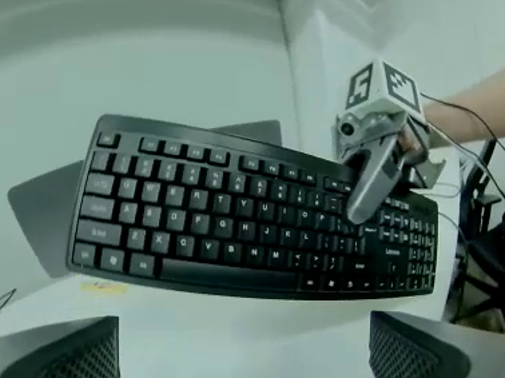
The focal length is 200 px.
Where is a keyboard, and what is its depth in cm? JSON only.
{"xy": [178, 207], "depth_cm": 14.8}
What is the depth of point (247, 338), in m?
0.24
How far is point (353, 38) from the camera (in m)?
0.99
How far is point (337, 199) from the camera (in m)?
0.18
